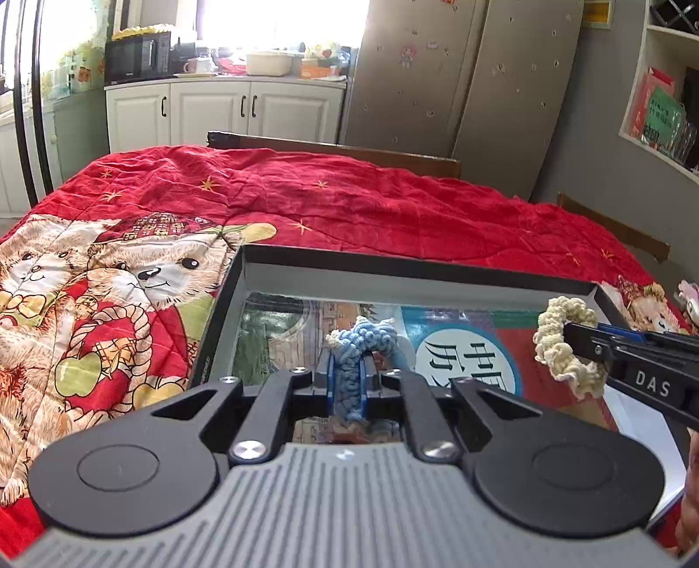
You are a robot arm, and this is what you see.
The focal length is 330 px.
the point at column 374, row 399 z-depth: 9.6 cm
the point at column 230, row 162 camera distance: 40.2 cm
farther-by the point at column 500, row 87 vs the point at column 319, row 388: 93.5 cm
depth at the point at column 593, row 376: 14.3 cm
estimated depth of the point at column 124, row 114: 133.5 cm
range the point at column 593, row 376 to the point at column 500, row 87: 130.7 cm
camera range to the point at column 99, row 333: 16.9 cm
